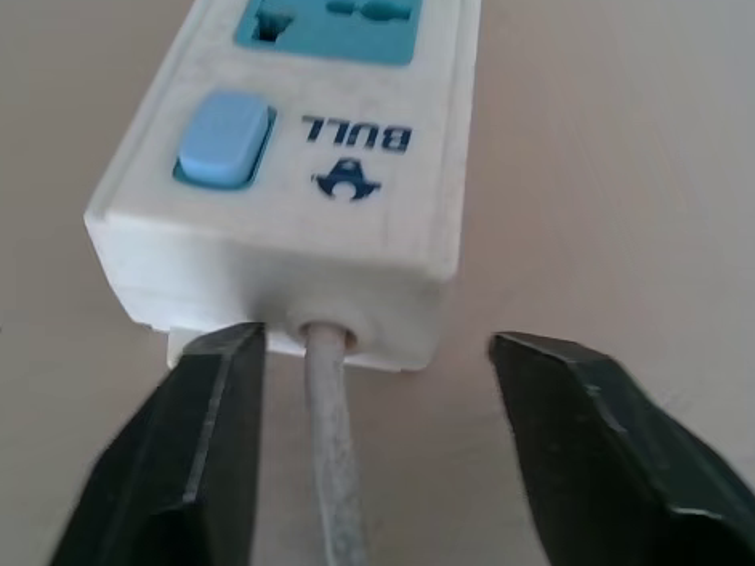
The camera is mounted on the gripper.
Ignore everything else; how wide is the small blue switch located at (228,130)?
About 1.2 centimeters, judging by the image.

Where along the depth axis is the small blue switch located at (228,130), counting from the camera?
Around 10.4 centimeters.

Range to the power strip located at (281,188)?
The depth is 10.2 centimeters.

